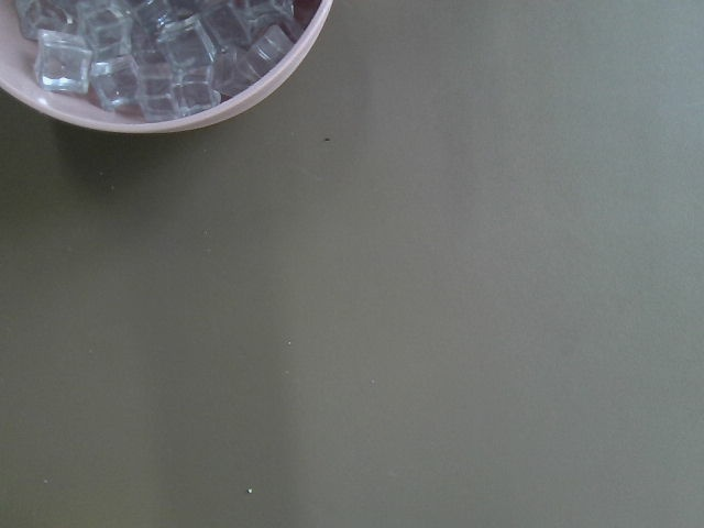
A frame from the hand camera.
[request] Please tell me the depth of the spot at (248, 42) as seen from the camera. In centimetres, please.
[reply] Around 26.3 centimetres.
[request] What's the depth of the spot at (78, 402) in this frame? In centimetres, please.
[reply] Maybe 33.9 centimetres.
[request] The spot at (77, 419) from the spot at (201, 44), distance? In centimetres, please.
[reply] Around 25.4 centimetres, point to point.
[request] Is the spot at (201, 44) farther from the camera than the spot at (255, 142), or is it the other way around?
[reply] The spot at (255, 142) is the farther one.
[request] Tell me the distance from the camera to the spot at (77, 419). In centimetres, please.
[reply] I'd estimate 34.0 centimetres.
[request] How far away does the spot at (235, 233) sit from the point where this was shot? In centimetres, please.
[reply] Depth: 33.1 centimetres.
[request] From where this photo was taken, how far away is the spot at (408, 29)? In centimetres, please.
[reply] The camera is 32.1 centimetres from the spot at (408, 29).
